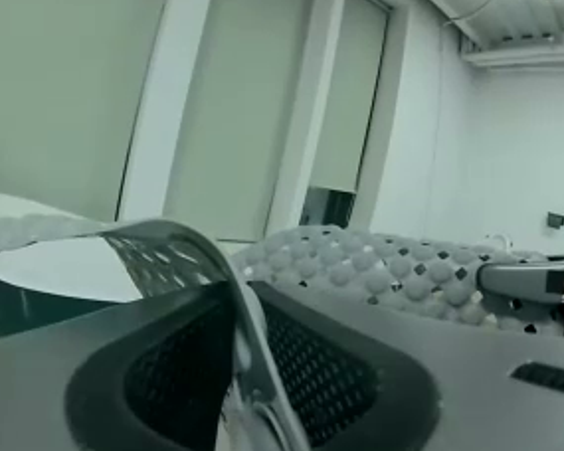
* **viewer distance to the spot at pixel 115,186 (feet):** 4.8
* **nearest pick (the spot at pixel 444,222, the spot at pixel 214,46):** spot at pixel 214,46
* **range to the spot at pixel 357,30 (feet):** 6.6
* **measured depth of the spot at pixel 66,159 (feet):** 4.1
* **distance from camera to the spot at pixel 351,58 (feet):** 6.8
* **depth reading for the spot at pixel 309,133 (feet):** 6.0
